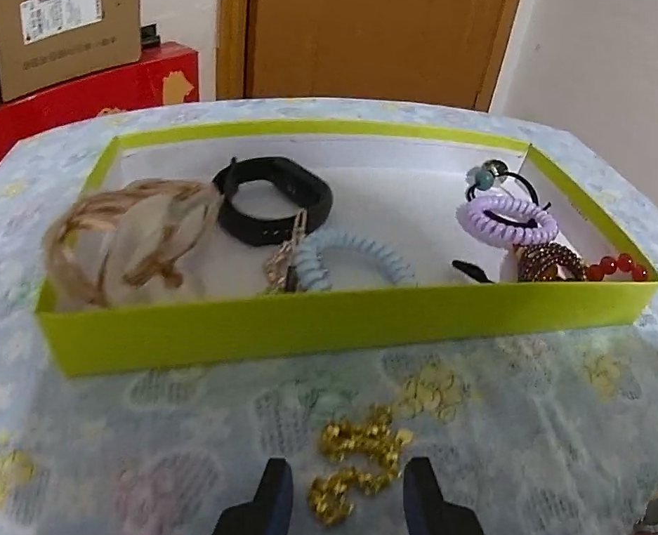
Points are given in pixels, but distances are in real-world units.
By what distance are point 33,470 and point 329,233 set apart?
0.497 ft

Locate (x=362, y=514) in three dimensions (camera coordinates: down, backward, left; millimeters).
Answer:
(72, -111, -9)

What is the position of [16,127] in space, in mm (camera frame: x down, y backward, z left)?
(-259, -541, 499)

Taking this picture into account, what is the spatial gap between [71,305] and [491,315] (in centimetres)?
15.4

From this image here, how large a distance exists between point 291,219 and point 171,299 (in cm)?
6.8

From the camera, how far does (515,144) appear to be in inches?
11.14

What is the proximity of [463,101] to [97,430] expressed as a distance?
4.615ft

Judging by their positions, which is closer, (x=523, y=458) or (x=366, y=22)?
(x=523, y=458)

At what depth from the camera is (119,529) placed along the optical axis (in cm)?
9.9

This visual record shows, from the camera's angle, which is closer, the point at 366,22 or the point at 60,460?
the point at 60,460

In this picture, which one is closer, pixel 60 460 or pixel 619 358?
pixel 60 460

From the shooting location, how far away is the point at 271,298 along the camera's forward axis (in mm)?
133

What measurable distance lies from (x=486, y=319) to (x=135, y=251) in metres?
0.130

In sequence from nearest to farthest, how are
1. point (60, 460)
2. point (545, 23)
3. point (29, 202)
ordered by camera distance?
point (60, 460)
point (29, 202)
point (545, 23)

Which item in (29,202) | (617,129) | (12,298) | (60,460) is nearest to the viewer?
(60,460)

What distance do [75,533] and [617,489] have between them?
190 mm

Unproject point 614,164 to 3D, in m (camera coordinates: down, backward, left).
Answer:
(-0.360, -1.079, -0.846)

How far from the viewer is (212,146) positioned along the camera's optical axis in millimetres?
247

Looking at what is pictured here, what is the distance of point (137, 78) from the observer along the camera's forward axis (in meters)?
0.639

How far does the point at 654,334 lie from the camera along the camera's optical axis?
0.192 m

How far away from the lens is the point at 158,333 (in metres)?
0.133

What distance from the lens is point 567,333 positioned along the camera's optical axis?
182 mm

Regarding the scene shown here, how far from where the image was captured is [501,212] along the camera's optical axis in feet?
0.805
